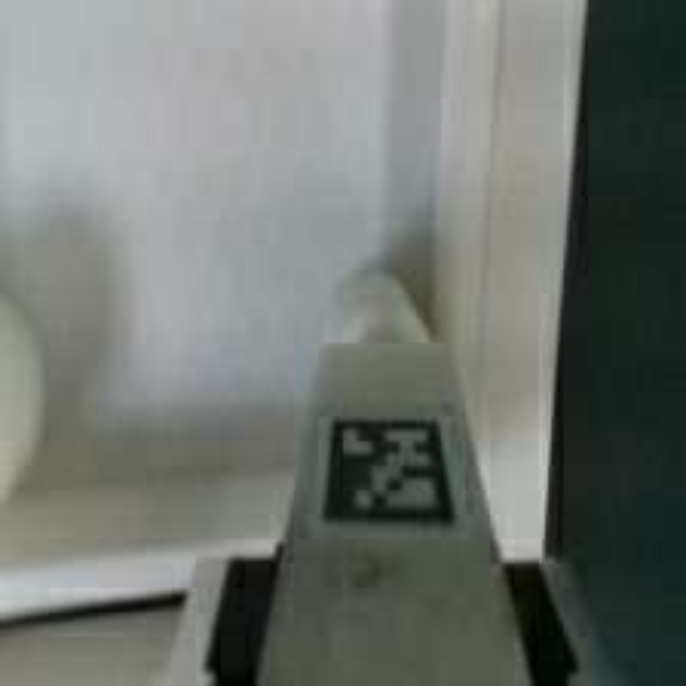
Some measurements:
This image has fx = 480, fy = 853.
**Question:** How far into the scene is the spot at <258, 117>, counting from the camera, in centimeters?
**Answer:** Approx. 14.0cm

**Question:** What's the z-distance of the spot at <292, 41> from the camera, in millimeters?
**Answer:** Approx. 138mm

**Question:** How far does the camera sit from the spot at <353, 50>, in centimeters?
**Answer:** Approx. 14.0cm

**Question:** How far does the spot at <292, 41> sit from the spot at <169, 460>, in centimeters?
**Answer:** Approx. 8.1cm

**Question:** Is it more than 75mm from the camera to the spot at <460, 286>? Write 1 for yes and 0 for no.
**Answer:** 1

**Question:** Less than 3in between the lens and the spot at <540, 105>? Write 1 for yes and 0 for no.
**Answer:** 0

